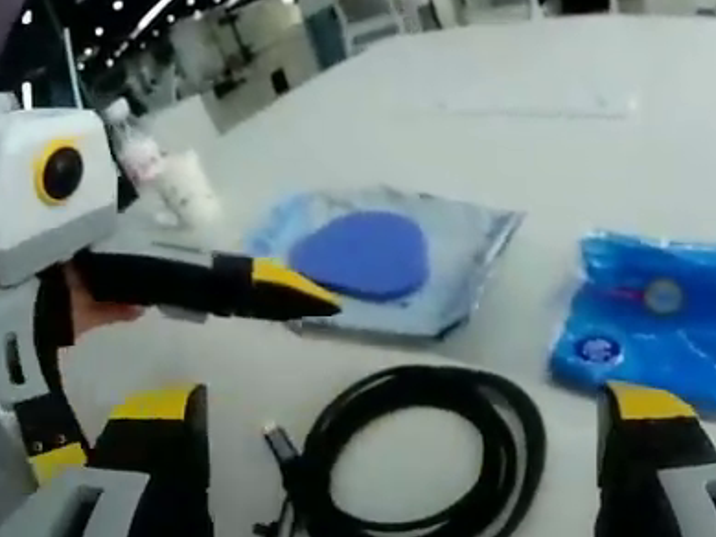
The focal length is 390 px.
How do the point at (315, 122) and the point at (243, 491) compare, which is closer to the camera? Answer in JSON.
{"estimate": "point at (243, 491)"}

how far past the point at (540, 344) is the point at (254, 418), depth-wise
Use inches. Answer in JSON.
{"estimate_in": 1.2}

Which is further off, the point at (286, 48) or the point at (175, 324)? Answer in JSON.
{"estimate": "point at (286, 48)"}

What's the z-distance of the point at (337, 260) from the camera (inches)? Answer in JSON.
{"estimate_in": 10.5}

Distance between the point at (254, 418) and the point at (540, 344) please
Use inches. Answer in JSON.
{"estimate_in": 6.2}

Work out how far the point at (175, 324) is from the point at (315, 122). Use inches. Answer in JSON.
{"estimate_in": 16.0}

